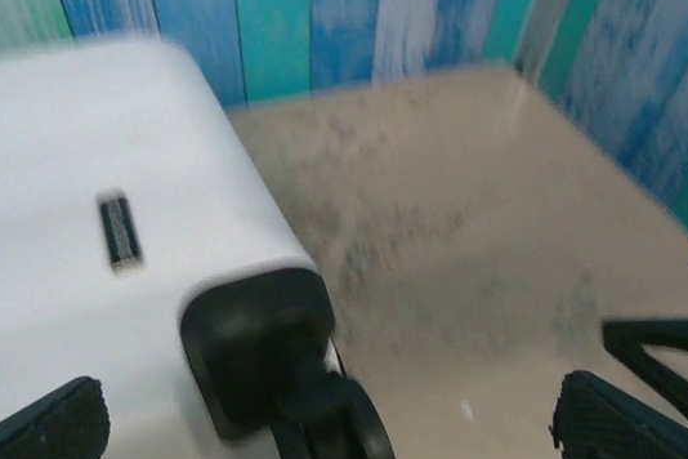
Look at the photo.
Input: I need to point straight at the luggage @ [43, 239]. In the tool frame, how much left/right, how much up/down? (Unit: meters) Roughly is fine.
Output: Left by 0.14 meters, down by 0.04 meters.
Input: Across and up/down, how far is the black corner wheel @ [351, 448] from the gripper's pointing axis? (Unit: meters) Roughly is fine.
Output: Right by 0.01 meters, down by 0.11 meters.
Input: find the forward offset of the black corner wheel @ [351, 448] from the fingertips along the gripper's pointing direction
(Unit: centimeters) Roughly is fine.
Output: About 8 centimeters.
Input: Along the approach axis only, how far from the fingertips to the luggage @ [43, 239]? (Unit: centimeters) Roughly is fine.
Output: About 14 centimeters.
